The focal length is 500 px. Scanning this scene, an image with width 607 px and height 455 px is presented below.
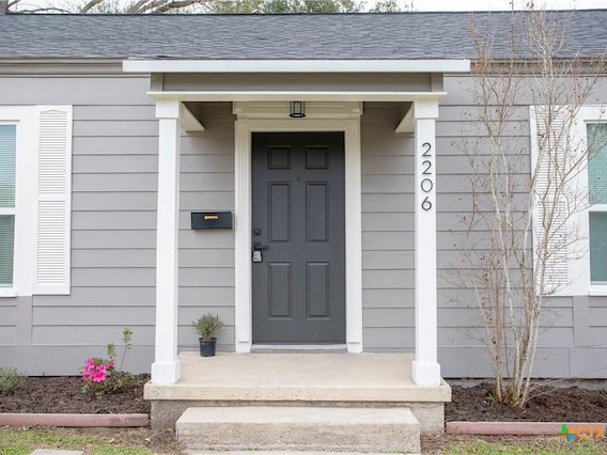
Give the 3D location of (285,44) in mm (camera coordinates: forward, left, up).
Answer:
(4708, 165, 1714)

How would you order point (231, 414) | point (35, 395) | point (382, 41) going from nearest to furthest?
point (231, 414)
point (35, 395)
point (382, 41)

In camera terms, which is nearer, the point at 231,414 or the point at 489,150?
the point at 231,414

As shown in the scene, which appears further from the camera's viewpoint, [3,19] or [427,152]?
[3,19]

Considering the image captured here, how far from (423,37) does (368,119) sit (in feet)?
3.86

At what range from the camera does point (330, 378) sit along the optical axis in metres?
3.54

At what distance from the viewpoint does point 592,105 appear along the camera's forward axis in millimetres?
4242

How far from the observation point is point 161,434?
334 cm

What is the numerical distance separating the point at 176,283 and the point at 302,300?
1.29 meters

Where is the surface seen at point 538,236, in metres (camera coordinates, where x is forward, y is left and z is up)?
(4.12, -1.92, -0.07)

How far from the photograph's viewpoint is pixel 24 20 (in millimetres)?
5327

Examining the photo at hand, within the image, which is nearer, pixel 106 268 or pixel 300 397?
pixel 300 397

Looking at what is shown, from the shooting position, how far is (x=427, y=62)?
11.2 feet

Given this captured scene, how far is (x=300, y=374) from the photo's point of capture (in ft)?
11.9

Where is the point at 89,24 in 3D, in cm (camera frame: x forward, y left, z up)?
(530, 225, 214)

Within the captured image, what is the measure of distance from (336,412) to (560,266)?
234 centimetres

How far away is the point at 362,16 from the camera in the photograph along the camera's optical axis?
5.55m

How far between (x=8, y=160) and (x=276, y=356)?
114 inches

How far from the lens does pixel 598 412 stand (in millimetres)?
3594

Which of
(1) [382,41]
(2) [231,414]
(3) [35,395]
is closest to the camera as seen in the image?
(2) [231,414]

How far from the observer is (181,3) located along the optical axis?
40.7 ft

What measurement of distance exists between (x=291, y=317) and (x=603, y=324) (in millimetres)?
2639

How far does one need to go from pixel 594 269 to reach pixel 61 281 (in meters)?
4.56
